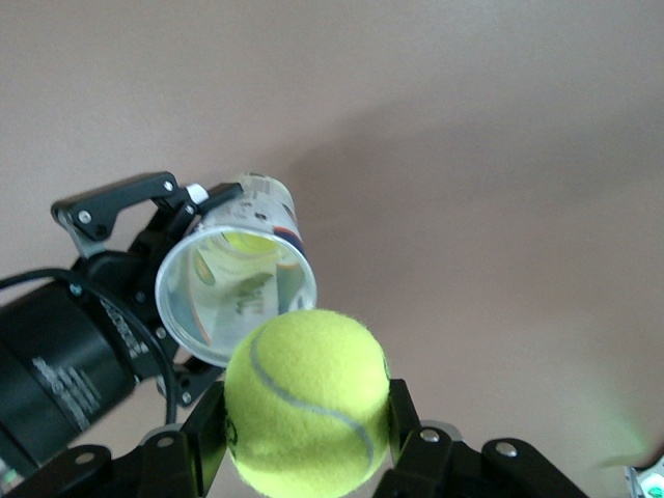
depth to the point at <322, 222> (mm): 442
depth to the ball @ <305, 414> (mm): 123
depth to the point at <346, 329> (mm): 147
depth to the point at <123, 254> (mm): 201
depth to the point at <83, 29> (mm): 384
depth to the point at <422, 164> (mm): 408
